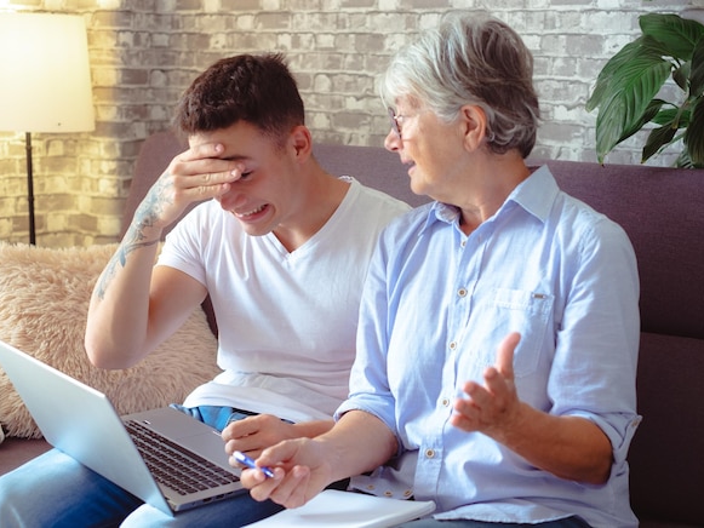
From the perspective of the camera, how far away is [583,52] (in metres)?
2.59

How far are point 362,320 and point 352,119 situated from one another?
1.43 metres

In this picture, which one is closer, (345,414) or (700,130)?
(345,414)

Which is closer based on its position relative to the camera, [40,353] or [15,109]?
[40,353]

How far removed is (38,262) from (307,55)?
1.11 m

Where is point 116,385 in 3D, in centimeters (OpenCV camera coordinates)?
(-53, 28, 239)

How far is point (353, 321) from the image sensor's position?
6.32ft

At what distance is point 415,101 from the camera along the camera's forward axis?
165cm

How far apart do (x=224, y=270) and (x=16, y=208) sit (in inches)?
69.0

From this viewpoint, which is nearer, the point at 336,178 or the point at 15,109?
the point at 336,178

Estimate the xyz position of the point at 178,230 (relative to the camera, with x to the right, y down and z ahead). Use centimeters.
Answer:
(-34, -7, 207)

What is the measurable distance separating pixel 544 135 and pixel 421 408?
4.05 feet

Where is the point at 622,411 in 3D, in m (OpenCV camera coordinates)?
(0.38, 0.21, 1.48)

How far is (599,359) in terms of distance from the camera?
4.85 ft

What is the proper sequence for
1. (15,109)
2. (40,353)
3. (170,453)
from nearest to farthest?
(170,453) → (40,353) → (15,109)

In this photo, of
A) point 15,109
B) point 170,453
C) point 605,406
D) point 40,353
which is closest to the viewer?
point 605,406

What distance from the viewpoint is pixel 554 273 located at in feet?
5.06

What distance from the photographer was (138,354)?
78.7 inches

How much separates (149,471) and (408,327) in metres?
0.46

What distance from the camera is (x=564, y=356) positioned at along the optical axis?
1.49 m

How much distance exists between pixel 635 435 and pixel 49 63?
206cm

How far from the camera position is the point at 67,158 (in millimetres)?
3621

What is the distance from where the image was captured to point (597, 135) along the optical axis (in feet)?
6.81
